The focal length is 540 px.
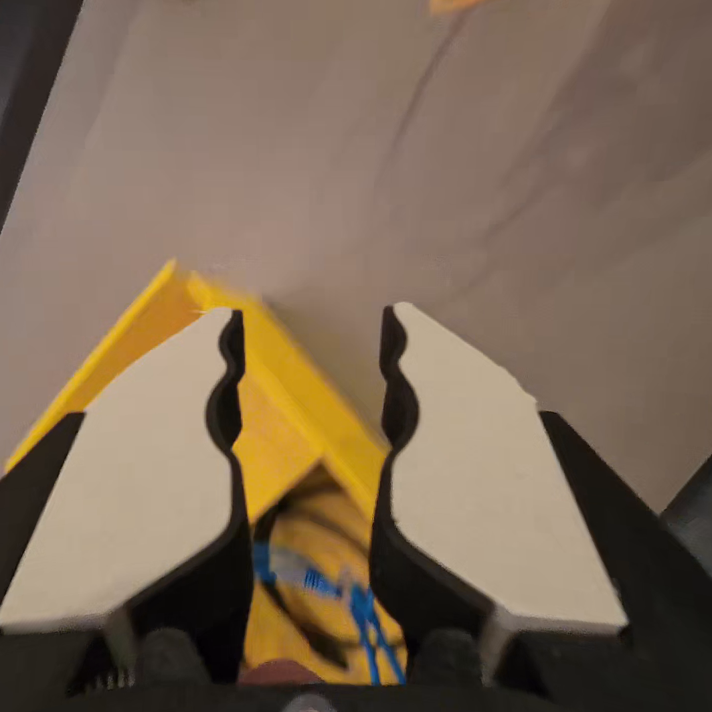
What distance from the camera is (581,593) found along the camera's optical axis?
0.218 ft

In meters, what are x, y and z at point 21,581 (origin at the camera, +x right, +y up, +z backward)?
(-0.041, -0.028, -0.063)

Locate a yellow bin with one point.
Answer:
(283, 414)

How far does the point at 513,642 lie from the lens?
6.3 centimetres

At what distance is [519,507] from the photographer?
3.03 inches

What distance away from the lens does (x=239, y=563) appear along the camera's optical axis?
73 millimetres

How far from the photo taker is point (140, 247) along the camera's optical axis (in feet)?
1.455

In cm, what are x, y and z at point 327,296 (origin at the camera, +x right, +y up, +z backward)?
(-2.2, 4.3, -39.3)

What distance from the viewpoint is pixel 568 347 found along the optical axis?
1.127 ft

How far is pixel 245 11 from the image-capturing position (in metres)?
0.398

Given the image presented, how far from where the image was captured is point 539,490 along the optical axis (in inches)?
3.13
